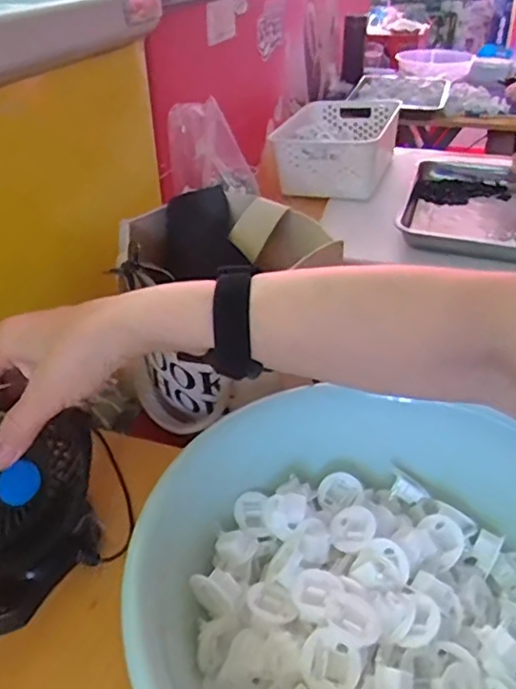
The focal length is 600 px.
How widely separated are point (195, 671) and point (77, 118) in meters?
0.672

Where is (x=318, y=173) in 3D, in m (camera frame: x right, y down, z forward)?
(0.110, -0.312, 1.076)

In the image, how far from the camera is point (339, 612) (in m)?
0.367

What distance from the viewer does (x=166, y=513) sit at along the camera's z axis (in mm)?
394

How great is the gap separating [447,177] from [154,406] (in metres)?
0.792

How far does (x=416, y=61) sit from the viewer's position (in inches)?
73.04

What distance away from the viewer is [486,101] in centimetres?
155.9

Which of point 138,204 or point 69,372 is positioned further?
point 138,204

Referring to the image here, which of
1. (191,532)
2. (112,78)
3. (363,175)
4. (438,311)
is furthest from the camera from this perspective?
(363,175)

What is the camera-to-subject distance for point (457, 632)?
38.7 centimetres

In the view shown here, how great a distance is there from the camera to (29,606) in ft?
1.413

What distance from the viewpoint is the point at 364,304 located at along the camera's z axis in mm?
322

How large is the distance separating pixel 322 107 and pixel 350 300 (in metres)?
1.053

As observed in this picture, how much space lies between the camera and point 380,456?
0.481 m

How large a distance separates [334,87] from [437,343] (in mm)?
1657

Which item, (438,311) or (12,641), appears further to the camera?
(12,641)

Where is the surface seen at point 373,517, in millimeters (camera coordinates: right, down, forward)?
(80, 119, 429)

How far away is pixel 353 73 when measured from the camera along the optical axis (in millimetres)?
1760

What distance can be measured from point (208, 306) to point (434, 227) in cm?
76.8

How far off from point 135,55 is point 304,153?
449mm

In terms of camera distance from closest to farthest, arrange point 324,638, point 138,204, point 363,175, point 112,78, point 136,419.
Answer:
point 324,638
point 136,419
point 112,78
point 138,204
point 363,175

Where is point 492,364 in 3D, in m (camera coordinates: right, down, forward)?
(0.117, 0.009, 0.304)
